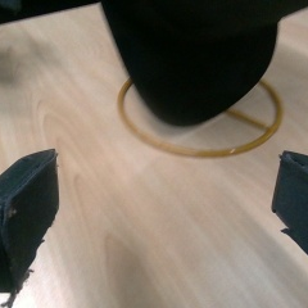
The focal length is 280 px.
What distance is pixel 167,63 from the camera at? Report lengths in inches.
8.0 inches
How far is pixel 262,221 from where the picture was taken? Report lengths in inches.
7.5 inches
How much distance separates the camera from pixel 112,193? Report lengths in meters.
0.205 meters
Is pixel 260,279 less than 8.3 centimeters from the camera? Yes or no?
No
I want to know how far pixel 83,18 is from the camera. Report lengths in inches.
17.8 inches
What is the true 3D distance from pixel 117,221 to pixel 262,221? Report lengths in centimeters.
9.7 centimeters
